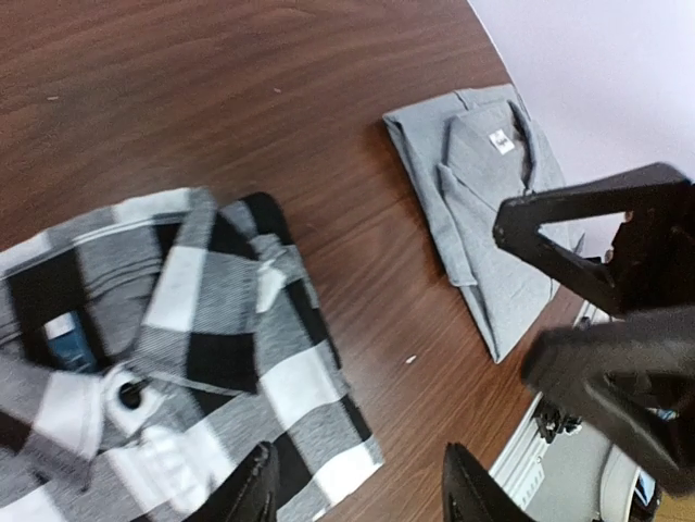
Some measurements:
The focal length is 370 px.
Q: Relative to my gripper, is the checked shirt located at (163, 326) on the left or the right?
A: left
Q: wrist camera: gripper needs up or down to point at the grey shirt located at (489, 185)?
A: up
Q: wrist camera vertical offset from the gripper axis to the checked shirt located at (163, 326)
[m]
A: up: 0.005
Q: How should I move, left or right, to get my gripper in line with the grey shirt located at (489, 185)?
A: right
